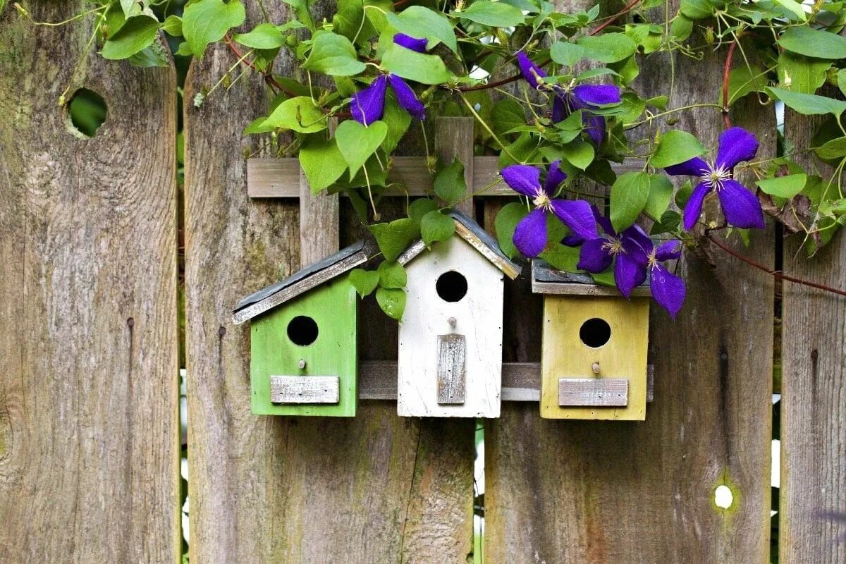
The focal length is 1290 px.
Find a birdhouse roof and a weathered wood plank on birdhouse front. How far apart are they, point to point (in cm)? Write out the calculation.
Birdhouse roof: at (301, 282), depth ≈ 87.3 cm
Weathered wood plank on birdhouse front: at (451, 368), depth ≈ 87.7 cm
Gap across the image ≈ 11.7 cm
Depth gap = 87.7 − 87.3 = 0.4 cm
Total distance = √(gap across the image² + depth gap²) = √(11.7² + 0.4²) = 11.7 cm
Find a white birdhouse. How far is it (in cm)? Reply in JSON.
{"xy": [452, 326], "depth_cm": 87.7}
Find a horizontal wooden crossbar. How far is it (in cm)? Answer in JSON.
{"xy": [399, 173], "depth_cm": 91.6}
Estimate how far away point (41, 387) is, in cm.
96.0
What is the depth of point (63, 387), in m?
0.959
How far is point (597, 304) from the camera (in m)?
0.879
